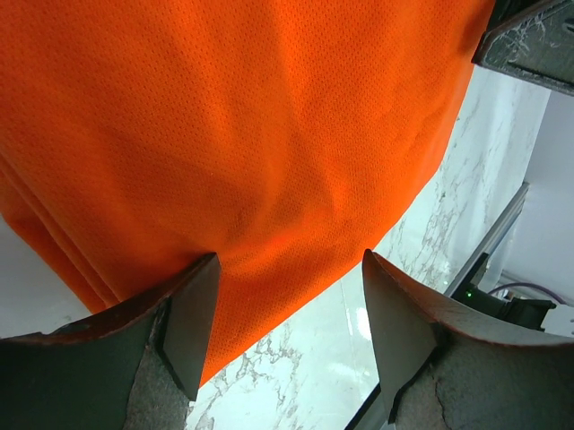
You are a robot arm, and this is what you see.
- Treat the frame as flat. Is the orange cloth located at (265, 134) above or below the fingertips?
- above
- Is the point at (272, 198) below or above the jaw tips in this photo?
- above
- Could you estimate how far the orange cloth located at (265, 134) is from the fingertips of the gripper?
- 5.5 cm
